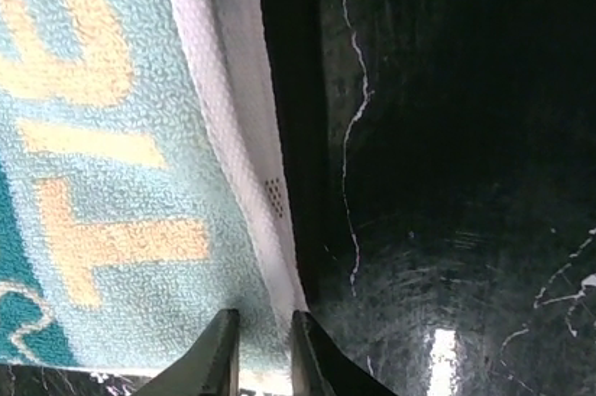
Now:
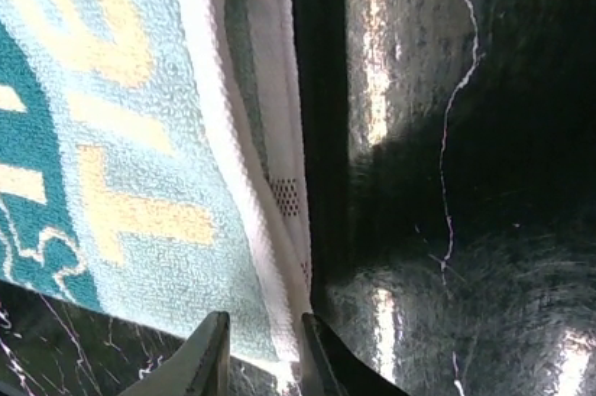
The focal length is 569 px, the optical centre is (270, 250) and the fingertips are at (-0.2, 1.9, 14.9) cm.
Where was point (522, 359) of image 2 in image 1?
[428, 352]
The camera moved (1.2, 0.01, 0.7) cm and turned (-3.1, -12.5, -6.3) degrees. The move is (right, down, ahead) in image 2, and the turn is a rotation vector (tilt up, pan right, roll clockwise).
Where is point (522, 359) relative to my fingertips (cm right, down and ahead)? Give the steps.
Match in image 1: (428, 352)
Lens distortion: small
Corrected for the turn = (428, 352) rotated by (3.1, 12.5, 6.3) degrees = (558, 353)
Parallax in x = 558 - 522 = 36 px
Pixels from centre = 558 - 270 = 288 px
Depth = (focal length * move right - pixels from centre * move ahead) / parallax = (569 * 1.2 - 288 * 0.7) / 36 = (682.8 - 201.6) / 36 = 481.2 / 36 = 13.4 cm
Right of the camera = (x - centre x) * depth / focal length = (522 - 270) * 13.4 / 569 = 5.9 cm
Down from the camera = (y - centre y) * depth / focal length = (359 - 250) * 13.4 / 569 = 2.6 cm
Offset = (right, down, depth) - fingertips = (5.9, 2.6, 13.4) - (-0.2, 1.9, 14.9) = (6.1, 0.7, -1.5) cm
Between the fingers? no
